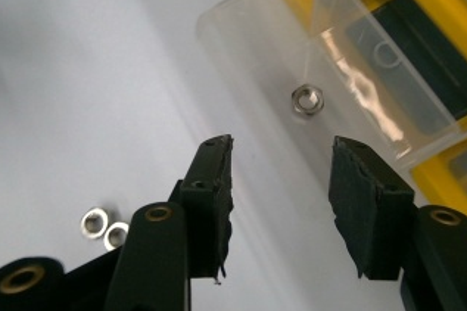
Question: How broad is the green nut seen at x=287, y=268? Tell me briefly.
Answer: No green nut in view, so I can't say.

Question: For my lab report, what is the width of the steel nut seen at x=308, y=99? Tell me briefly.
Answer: In reality, the steel nut seen at x=308, y=99 is 2.4 cm wide.

